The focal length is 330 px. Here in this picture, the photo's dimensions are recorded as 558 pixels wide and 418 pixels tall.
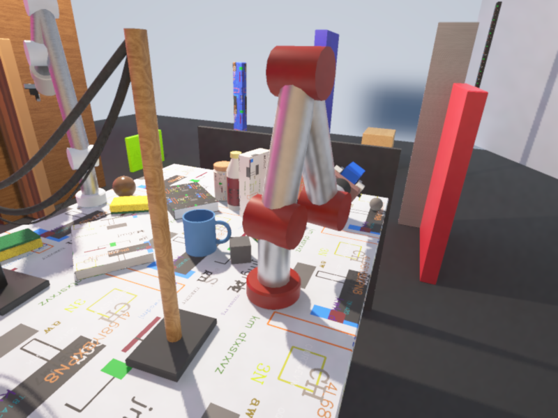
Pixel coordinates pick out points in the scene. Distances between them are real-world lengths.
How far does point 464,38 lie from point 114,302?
2.124m

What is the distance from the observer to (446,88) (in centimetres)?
195.6

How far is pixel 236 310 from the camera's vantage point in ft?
1.924

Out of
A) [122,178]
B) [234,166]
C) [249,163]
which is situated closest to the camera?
[249,163]

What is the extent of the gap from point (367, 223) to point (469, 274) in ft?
4.074

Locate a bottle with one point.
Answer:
(233, 182)

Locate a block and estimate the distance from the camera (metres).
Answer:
(240, 249), 0.706 metres

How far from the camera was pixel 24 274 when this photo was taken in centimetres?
63.7

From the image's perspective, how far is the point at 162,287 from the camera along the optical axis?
17.98 inches

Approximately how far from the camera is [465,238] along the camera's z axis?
2204 millimetres

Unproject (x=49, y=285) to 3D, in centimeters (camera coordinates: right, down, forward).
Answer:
(-43.3, 14.4, 62.9)

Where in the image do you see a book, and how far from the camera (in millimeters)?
(109, 246), 726 millimeters

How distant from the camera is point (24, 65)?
2.103 metres

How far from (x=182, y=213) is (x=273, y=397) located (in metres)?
0.586

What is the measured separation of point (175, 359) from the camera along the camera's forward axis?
1.541 ft

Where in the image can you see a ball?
(124, 186)

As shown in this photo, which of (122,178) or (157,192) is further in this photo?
(122,178)

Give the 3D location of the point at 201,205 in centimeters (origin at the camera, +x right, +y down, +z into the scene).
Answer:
(-21.7, -1.1, 92.9)

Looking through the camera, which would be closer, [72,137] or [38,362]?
[38,362]

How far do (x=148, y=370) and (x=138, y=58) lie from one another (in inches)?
15.66

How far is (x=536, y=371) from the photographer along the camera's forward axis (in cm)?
125.3
